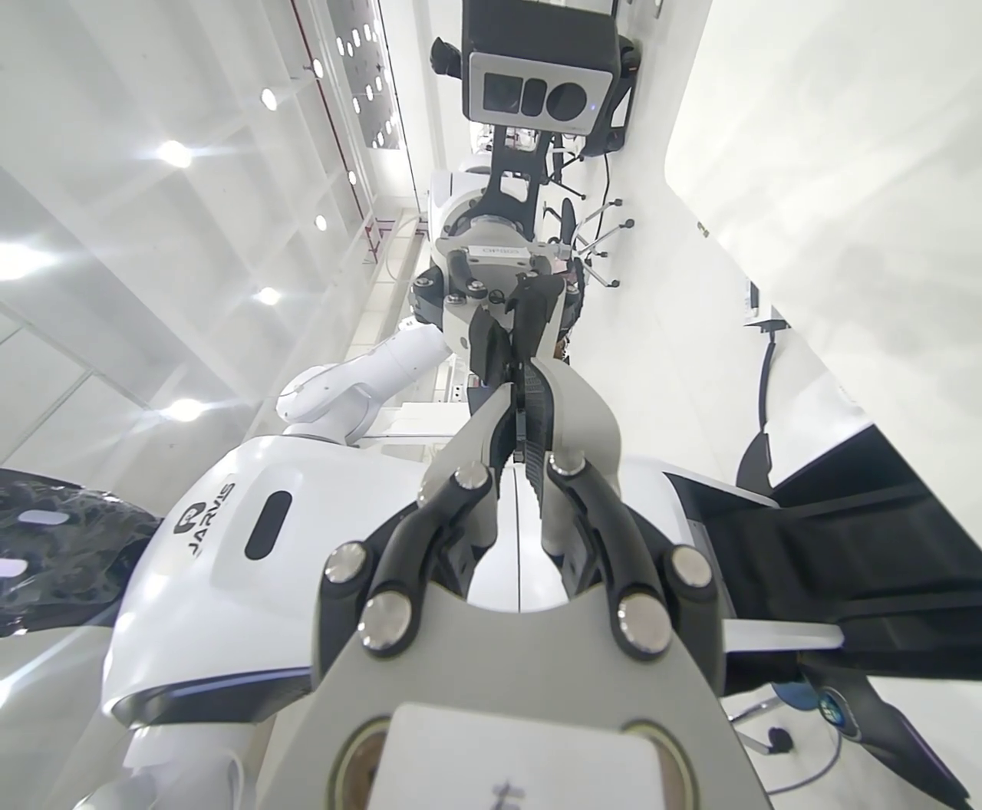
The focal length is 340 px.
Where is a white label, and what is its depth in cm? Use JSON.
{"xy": [441, 758], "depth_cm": 4.4}
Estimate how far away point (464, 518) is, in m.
0.08
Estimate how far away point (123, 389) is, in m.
3.75
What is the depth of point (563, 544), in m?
0.09
